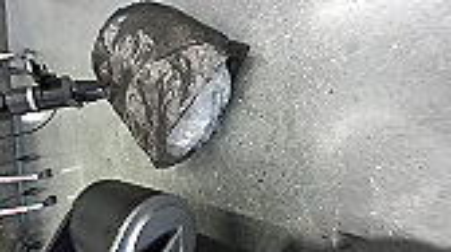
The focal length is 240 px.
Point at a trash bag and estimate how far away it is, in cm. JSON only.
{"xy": [167, 60], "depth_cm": 46.0}
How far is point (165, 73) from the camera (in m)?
0.463
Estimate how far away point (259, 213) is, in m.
0.536
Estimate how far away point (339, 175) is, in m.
0.425
